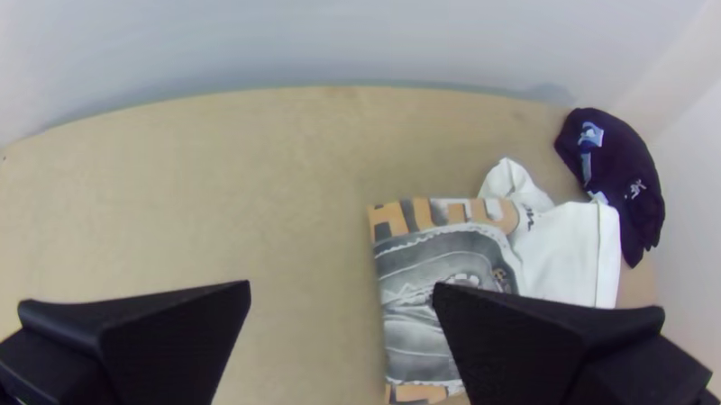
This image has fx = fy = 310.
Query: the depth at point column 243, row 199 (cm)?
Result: around 31.2 cm
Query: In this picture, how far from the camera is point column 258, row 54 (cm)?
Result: around 35.7 cm
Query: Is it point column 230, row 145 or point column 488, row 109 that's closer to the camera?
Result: point column 230, row 145
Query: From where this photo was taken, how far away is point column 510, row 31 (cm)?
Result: around 41.0 cm
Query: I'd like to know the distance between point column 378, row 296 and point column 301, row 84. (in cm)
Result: around 31.0 cm
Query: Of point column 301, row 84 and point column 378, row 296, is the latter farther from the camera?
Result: no
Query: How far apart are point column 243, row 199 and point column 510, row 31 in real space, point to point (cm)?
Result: around 47.2 cm
